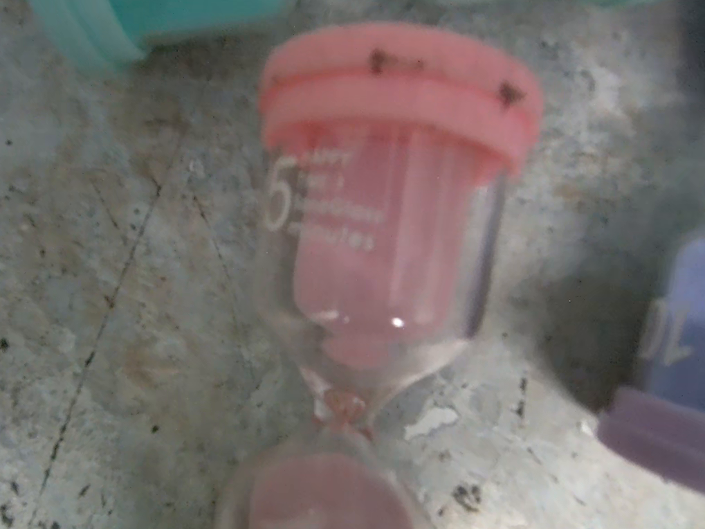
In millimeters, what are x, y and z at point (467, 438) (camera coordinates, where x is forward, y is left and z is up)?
(104, -24, -36)

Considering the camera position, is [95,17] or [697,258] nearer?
[95,17]

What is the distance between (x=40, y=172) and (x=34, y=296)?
0.086ft

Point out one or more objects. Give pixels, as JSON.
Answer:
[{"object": "pink hourglass", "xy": [383, 219]}]

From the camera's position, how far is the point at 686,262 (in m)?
0.10

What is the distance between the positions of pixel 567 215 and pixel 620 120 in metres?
0.02

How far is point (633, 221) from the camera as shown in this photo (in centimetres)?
10.8

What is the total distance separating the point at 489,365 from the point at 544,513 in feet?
0.11

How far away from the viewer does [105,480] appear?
95 mm

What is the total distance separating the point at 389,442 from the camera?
4.00 inches

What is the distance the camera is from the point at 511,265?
0.343 feet

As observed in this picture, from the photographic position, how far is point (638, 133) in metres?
0.11

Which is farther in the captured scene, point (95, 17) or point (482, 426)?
point (482, 426)

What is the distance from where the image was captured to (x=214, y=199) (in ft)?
0.33

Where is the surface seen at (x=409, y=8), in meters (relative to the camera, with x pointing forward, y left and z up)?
(0.105, -0.011, 0.050)

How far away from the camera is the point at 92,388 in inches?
3.77

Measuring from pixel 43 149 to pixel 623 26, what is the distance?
126 millimetres
